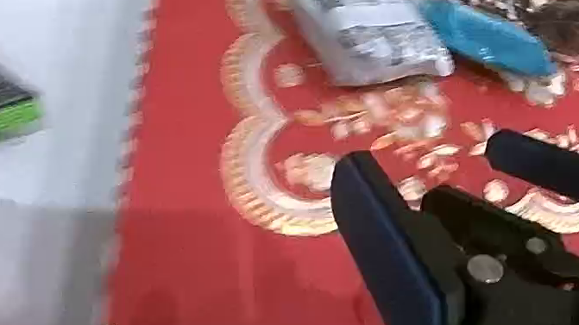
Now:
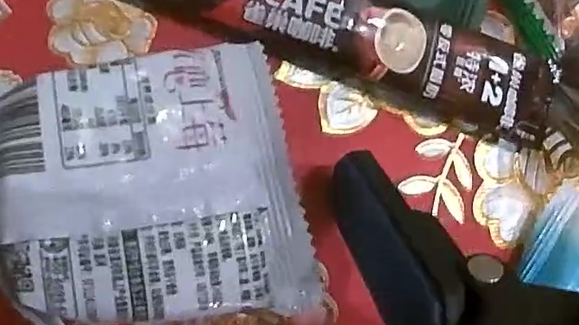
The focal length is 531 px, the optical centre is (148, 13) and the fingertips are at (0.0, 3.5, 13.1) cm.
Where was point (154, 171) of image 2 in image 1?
[386, 9]
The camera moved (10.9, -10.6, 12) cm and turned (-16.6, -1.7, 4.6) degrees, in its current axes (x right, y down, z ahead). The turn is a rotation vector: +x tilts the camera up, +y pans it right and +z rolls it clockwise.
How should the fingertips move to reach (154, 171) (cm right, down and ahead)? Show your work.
Match in image 1: (386, 9)
Lens distortion: noticeable, but triangulation still works here
Corrected for the turn = (386, 9) rotated by (16.6, 1.7, -4.6) degrees = (411, -172)
Parallax in y = -172 - 171 = -343 px
Pixels from centre = -172 - 13 = -185 px
Depth = (focal length * move down - pixels from centre * move ahead) / parallax = (531 * (-10.6) - (-185) * 12) / (-343) = (-5628.6 - (-2220)) / (-343) = -3408.6 / (-343) = 9.9 cm
Right of the camera = (x - centre x) * depth / focal length = (154 - 148) * 9.9 / 531 = 0.1 cm
Down from the camera = (y - centre y) * depth / focal length = (171 - 13) * 9.9 / 531 = 2.9 cm
From the fingertips = (right, down, depth) - fingertips = (0.1, 2.9, 9.9) - (0.0, 3.5, 13.1) = (0.1, -0.6, -3.2) cm
Between the fingers? maybe
